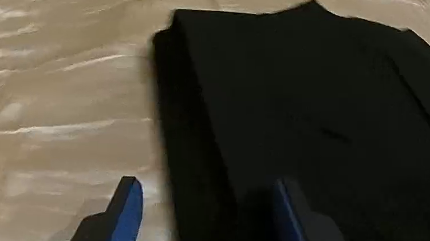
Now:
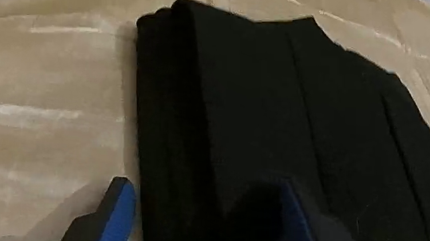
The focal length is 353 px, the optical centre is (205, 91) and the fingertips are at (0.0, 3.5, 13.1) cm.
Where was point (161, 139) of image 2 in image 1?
[178, 126]
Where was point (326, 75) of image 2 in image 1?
[330, 49]
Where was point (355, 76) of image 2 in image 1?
[358, 41]
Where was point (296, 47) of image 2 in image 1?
[294, 28]
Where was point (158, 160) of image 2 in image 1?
[181, 146]
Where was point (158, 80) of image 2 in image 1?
[171, 82]
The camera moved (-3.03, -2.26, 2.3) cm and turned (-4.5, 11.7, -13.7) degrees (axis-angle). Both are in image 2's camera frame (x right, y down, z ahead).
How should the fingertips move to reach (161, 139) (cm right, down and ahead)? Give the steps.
Same point in image 1: (178, 126)
Lens distortion: small
Corrected for the turn = (178, 126) rotated by (4.5, -11.7, 13.7) degrees = (100, 83)
Parallax in x = 100 - 161 = -61 px
Pixels from centre = 100 - 205 = -105 px
Depth = (focal length * move right - pixels from centre * move ahead) / parallax = (353 * (-3.03) - (-105) * 2.3) / (-61) = (-1069.59 - (-241.5)) / (-61) = -828.09 / (-61) = 13.6 cm
Right of the camera = (x - centre x) * depth / focal length = (161 - 205) * 13.6 / 353 = -1.7 cm
Down from the camera = (y - centre y) * depth / focal length = (139 - 91) * 13.6 / 353 = 1.8 cm
From the fingertips = (right, down, depth) - fingertips = (-1.7, 1.8, 13.6) - (0.0, 3.5, 13.1) = (-1.7, -1.7, 0.5) cm
Between the fingers? maybe
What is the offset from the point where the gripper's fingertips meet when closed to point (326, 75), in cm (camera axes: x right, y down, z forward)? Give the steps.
Same point in image 1: (330, 49)
Lens distortion: small
Corrected for the turn = (330, 49) rotated by (4.5, -11.7, 13.7) degrees = (264, 45)
Parallax in x = 264 - 326 = -62 px
Pixels from centre = 264 - 205 = 59 px
Depth = (focal length * move right - pixels from centre * move ahead) / parallax = (353 * (-3.03) - 59 * 2.3) / (-62) = (-1069.59 - 135.7) / (-62) = -1205.29 / (-62) = 19.4 cm
Right of the camera ~ 7.0 cm
Down from the camera ~ -0.9 cm
From the fingertips = (right, down, depth) - fingertips = (7.0, -0.9, 19.4) - (0.0, 3.5, 13.1) = (7.0, -4.4, 6.3) cm
Between the fingers? no
